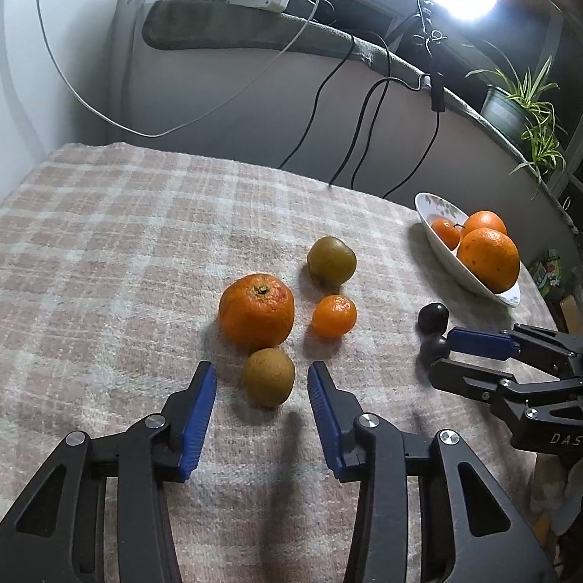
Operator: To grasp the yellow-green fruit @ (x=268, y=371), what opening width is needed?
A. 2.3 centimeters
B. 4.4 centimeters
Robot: A.
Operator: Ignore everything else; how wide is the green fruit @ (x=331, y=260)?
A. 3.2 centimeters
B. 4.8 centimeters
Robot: A.
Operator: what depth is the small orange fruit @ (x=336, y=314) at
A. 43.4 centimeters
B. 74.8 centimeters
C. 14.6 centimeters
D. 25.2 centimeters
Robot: C.
